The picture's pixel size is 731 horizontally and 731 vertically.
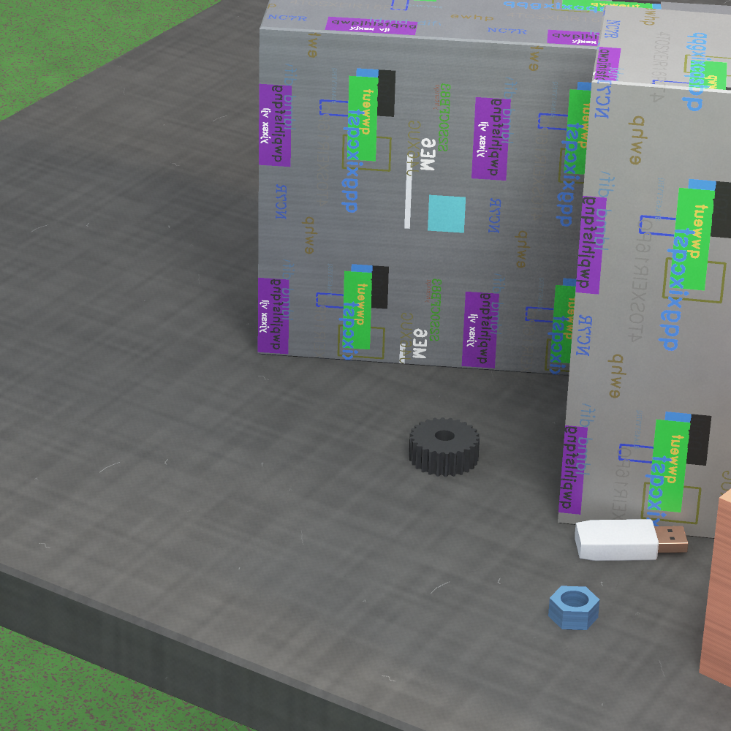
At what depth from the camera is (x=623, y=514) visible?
0.971 m

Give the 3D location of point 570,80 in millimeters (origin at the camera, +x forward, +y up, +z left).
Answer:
(1010, 115, -83)

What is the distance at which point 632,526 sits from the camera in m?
0.963

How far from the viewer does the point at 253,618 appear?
3.014ft

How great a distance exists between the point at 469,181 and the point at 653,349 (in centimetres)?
14.1

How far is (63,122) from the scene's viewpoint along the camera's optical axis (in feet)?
4.243

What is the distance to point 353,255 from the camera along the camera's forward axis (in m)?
1.059

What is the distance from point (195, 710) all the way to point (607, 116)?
3.455 feet

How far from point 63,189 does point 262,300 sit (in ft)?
0.631

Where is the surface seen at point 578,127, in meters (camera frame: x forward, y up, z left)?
(1.020, 0.097, -0.087)

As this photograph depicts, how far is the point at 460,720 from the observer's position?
2.852 feet

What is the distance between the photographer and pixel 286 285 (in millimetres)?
1069

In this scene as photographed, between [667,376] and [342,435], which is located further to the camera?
[342,435]

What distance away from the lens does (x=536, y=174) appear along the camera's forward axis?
1032 millimetres

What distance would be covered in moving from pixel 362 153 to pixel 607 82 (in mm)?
175

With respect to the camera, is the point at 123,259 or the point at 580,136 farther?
the point at 123,259
